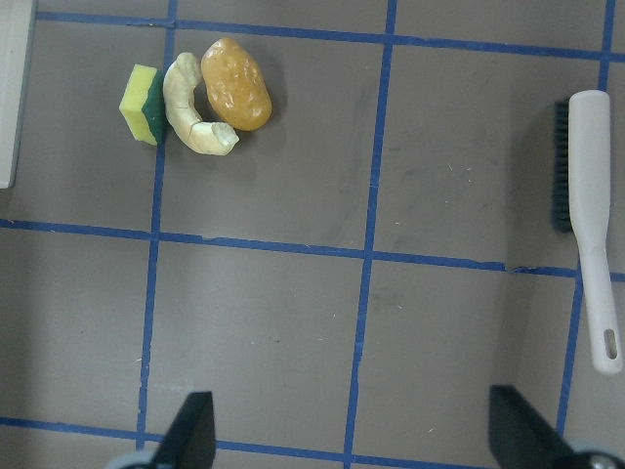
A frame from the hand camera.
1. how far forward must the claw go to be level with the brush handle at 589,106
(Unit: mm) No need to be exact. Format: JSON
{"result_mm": 304}
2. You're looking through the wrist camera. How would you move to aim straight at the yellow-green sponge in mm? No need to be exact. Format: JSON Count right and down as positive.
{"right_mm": -188, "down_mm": -156}
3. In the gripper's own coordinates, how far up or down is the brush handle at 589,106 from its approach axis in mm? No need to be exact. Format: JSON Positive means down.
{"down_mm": -155}
